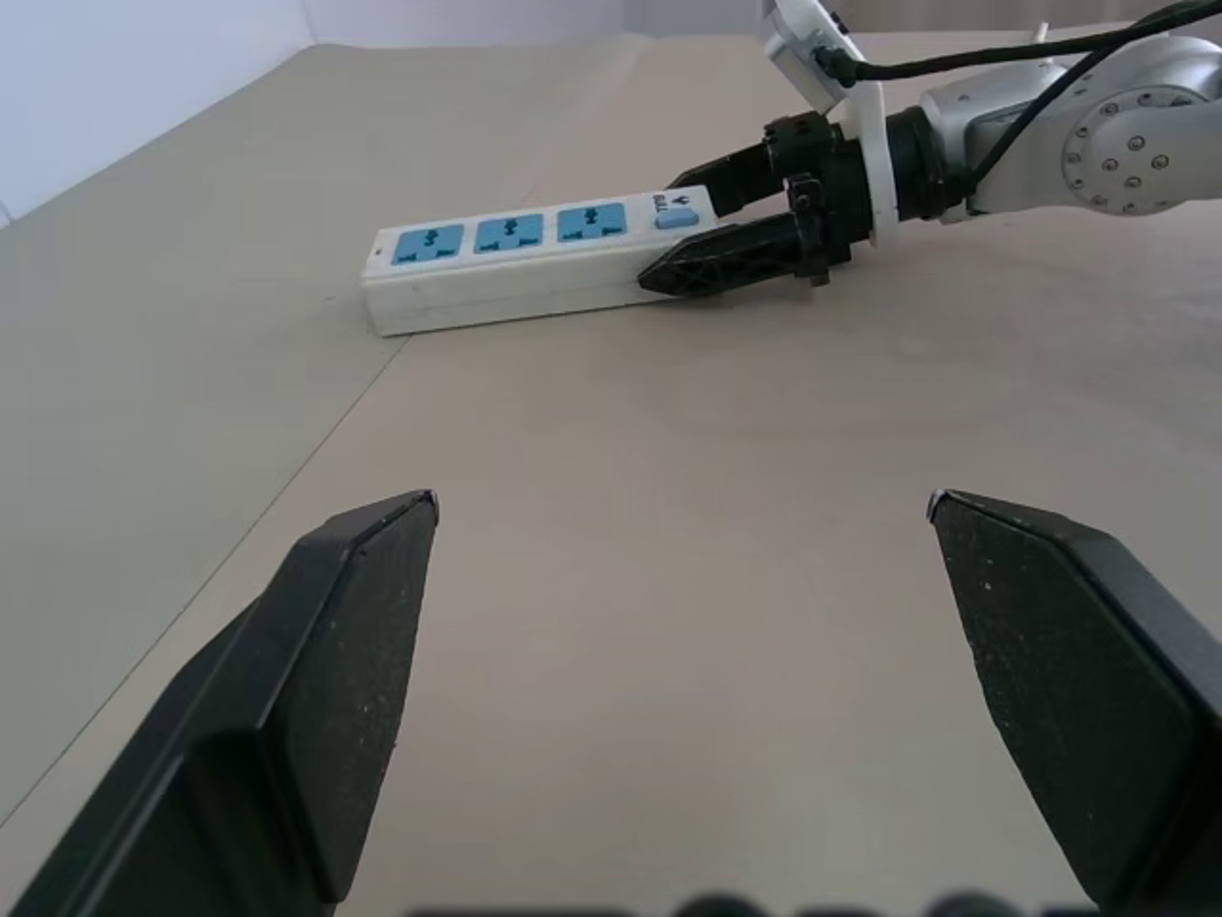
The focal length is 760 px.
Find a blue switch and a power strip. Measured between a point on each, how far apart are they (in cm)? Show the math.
Blue switch: at (676, 218), depth ≈ 36.0 cm
Power strip: at (566, 258), depth ≈ 35.9 cm
Difference in the image plane ≈ 5.6 cm
Depth difference = 36.0 - 35.9 = 0.1 cm
Straight-line distance = √(difference in the image plane² + depth difference²) = √(5.6² + 0.1²) = 5.6 cm
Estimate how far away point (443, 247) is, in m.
0.38
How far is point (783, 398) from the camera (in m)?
0.32
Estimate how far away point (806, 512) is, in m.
0.27
